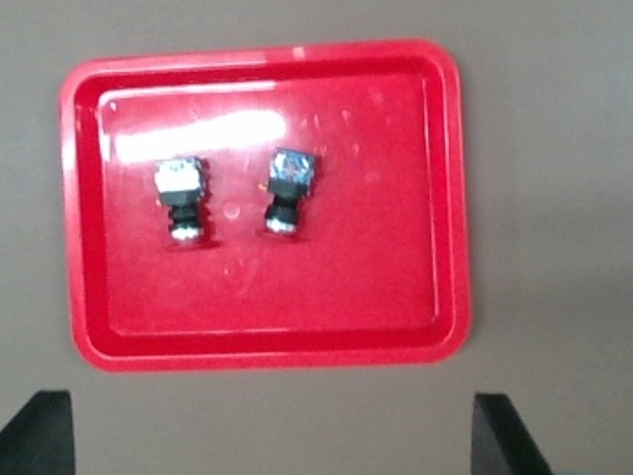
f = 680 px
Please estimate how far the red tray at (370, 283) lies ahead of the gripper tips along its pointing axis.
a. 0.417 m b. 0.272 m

a

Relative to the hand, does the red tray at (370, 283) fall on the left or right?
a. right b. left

a

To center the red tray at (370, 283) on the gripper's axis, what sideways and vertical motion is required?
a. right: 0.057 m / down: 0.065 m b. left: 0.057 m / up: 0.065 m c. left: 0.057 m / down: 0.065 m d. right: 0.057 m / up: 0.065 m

a

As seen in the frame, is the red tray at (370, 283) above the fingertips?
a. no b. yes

b

